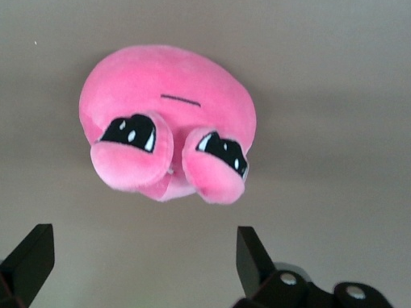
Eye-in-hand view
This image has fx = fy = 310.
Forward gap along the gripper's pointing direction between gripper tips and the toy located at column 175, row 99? About 10.8 cm.
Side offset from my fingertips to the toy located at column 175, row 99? Roughly 1.7 cm right.
